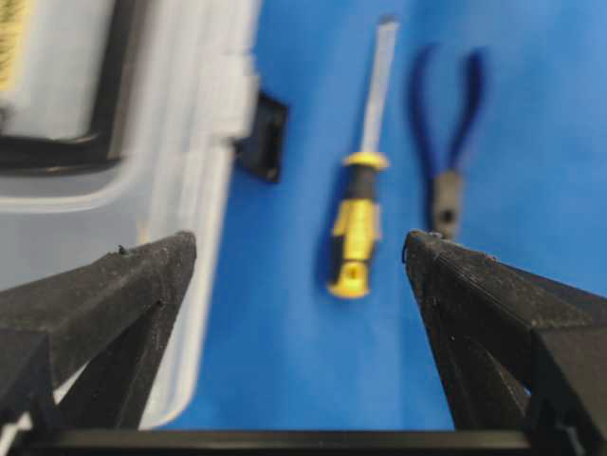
Say the depth of the spot at <376, 303>. Tell me briefly.
Around 36.6 centimetres.

Estimate how far from the lens the spot at <390, 356> is. Tell me briefly.
I'd say 36.1 centimetres.

I want the depth gap: how far behind the spot at <30, 382> is the spot at <395, 389>? Tell me briefly.
About 26.9 centimetres further away.

Compare the depth of the spot at <149, 332> and the spot at <349, 134>. Which is farther? Tell me briefly.
The spot at <349, 134> is further.

At what distance from the camera does the spot at <451, 284> appear? Tell me briefly.
Depth: 12.6 centimetres.

